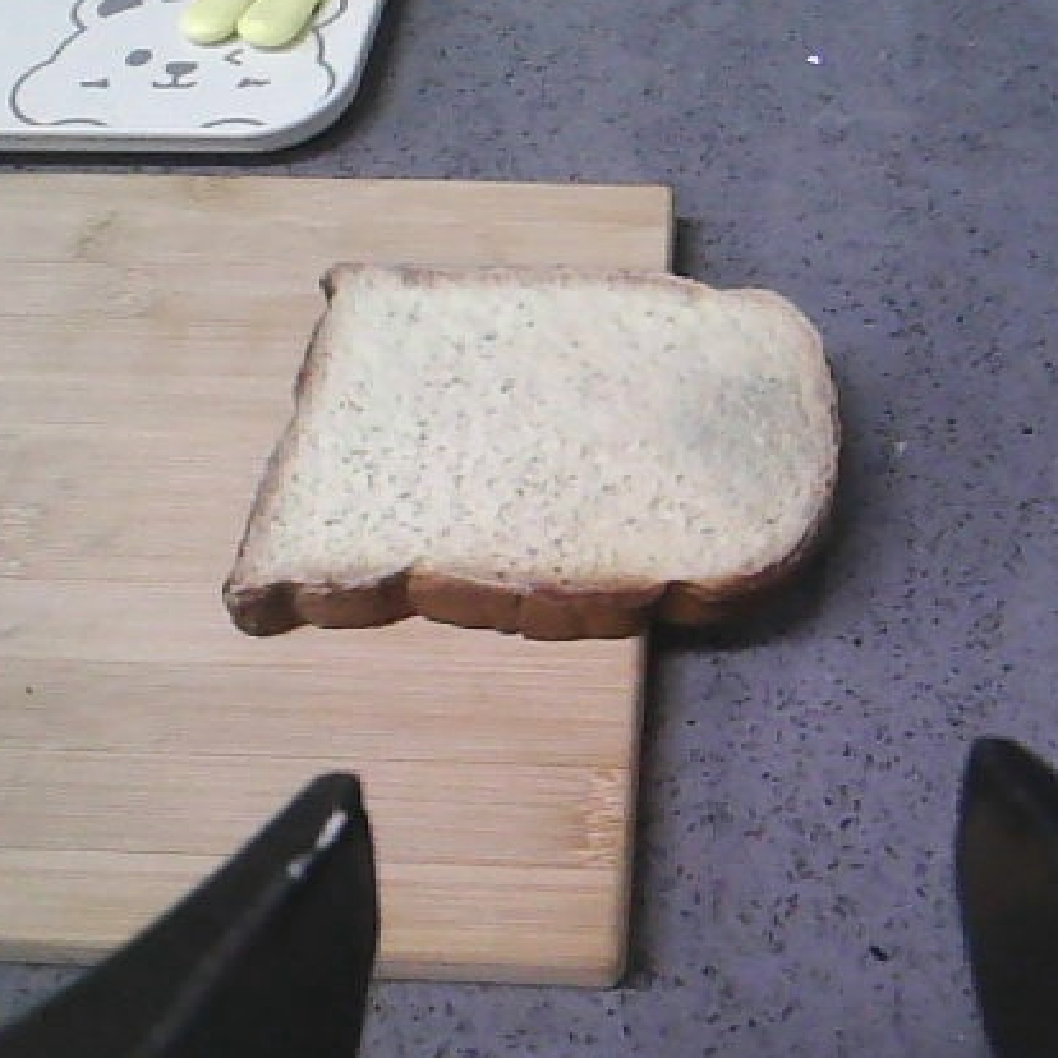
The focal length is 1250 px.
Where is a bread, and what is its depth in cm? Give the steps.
Pixel: (548, 453)
Opposite edges: (277, 448), (836, 458)
Size in pixels = sqrt((836 - 277)^2 + (458 - 448)^2) = 559 px
True size ≈ 13.6 cm
Depth = focal length * true size / size in pixels = 1250 * 13.6 / 559 = 30.4 cm
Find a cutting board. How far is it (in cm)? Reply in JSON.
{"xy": [72, 346], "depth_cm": 35.6}
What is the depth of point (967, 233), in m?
0.40
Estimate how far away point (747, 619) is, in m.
0.31
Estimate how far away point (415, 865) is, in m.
0.26
